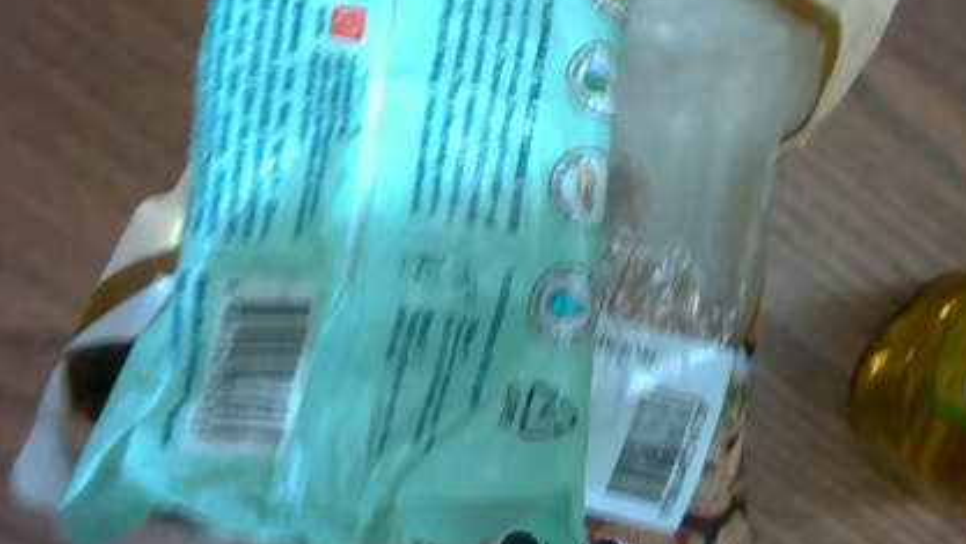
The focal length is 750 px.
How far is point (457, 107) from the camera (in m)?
0.117
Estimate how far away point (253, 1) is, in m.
0.115
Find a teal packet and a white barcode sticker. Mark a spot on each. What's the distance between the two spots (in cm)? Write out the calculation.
Teal packet: at (346, 408), depth ≈ 11.6 cm
White barcode sticker: at (249, 399), depth ≈ 11.5 cm
Gap in the image plane ≈ 1.5 cm
Depth gap = 11.6 - 11.5 = 0.1 cm
Distance = sqrt(gap in the image plane^2 + depth gap^2) = sqrt(1.5^2 + 0.1^2) = 1.5 cm
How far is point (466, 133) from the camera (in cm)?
11.7
